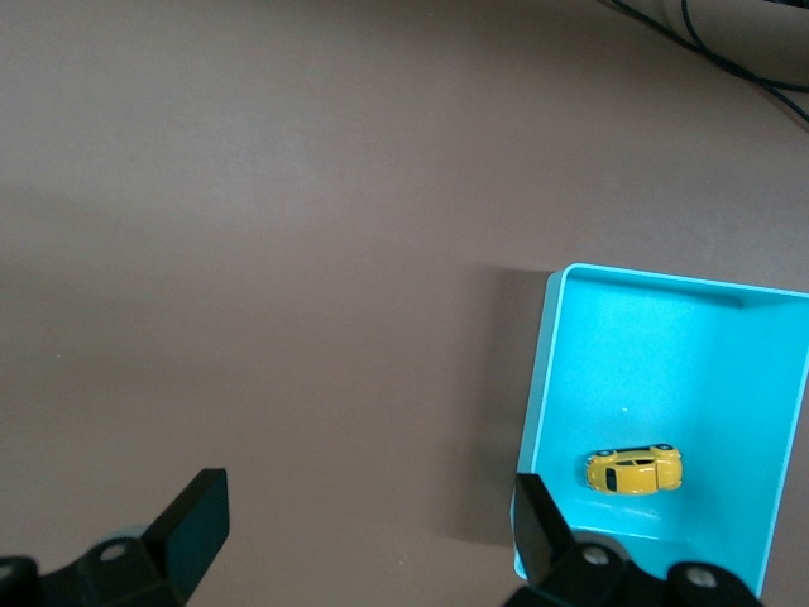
[request] Determine the physical width of the yellow beetle car. [mm] Leave out the unit.
[reply] 47
[request] What is the maximum extent of the yellow beetle car? [mm] Leave out the unit.
[reply] 105
